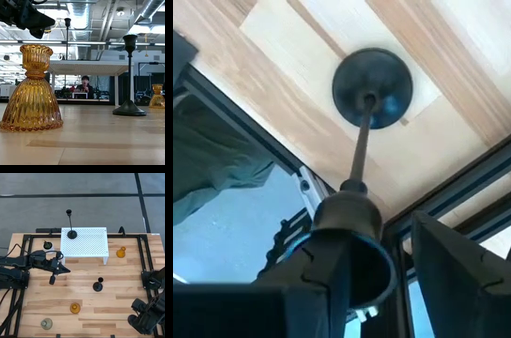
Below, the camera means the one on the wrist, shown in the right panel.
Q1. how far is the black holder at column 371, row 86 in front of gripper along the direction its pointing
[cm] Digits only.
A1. 15.7

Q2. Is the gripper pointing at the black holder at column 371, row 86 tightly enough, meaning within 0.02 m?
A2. No.

